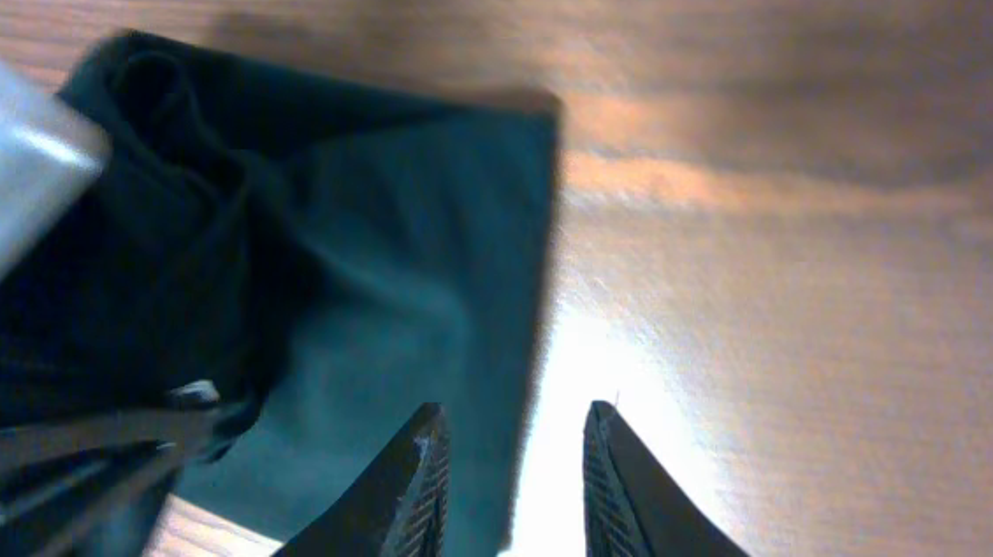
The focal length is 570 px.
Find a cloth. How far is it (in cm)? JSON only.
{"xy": [294, 257], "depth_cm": 23.9}
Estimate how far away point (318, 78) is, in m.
0.251
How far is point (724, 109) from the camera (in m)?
0.213
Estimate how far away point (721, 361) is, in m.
0.212
